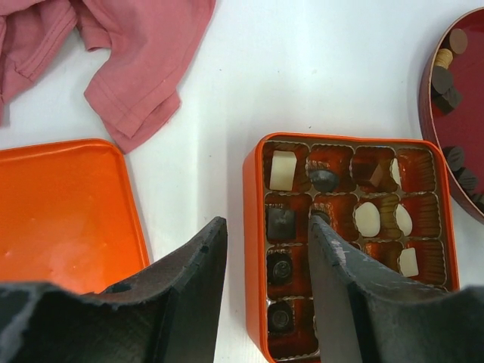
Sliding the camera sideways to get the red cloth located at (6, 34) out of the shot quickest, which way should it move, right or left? Right.
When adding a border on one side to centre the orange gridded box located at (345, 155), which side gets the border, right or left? Right.
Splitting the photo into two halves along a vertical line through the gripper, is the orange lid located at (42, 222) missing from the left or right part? Right.
